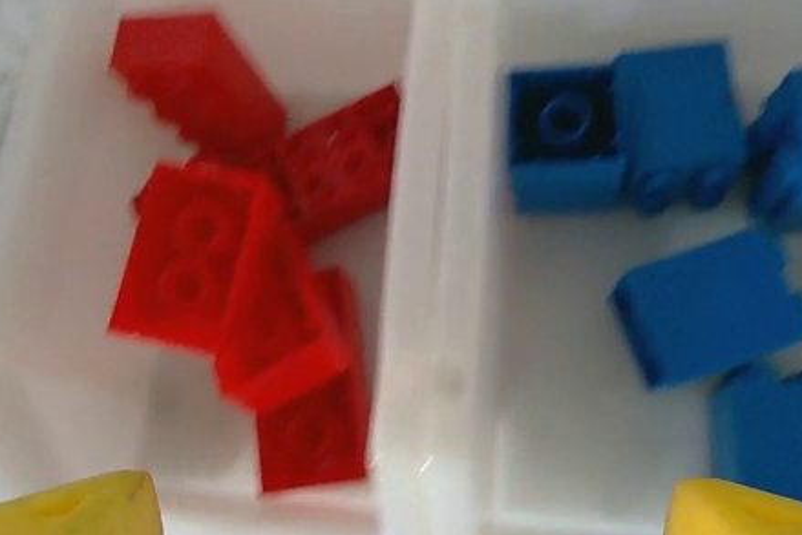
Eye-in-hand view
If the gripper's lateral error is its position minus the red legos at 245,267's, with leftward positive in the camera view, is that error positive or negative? negative
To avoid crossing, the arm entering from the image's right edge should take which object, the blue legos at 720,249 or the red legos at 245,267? the blue legos
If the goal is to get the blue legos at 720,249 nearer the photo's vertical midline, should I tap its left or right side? right
